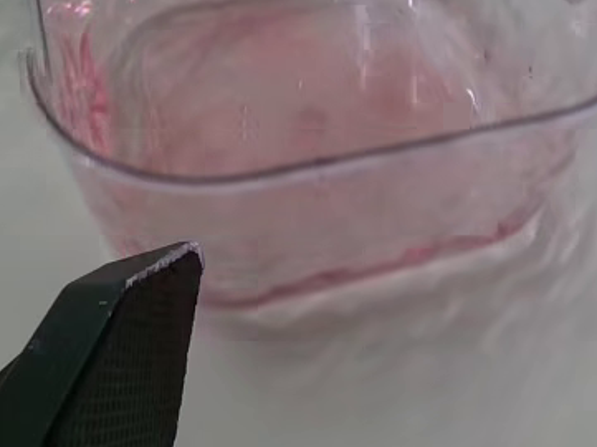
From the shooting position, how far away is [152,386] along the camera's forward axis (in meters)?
0.081

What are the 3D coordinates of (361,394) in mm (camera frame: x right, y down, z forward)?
(18, 48, 180)

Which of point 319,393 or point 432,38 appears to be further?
point 432,38

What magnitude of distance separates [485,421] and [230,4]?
0.181 meters

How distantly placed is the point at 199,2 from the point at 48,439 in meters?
0.225

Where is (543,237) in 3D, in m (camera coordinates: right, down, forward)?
(0.080, 0.005, 0.205)

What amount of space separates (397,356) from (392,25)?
13.4 cm

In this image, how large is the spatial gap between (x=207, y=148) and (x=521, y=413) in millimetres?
130

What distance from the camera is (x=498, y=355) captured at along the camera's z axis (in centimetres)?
18.5

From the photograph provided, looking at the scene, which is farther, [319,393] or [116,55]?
[116,55]

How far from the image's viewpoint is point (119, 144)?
221mm

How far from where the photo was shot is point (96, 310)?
0.072 meters

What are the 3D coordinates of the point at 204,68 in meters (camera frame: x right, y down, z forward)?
(-0.034, -0.056, 0.239)

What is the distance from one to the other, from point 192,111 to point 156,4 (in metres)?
0.057

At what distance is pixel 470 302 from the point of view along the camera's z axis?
19.4 centimetres

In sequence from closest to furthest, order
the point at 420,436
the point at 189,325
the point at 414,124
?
the point at 189,325 < the point at 420,436 < the point at 414,124

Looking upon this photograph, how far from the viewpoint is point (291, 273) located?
0.186 m

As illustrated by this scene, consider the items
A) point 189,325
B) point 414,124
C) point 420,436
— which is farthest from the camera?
point 414,124

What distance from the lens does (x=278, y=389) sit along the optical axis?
0.590 ft

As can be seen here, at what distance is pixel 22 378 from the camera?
0.213 ft

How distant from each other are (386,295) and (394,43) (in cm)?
10.4

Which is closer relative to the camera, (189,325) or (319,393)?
(189,325)

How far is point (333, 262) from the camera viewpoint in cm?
19.0
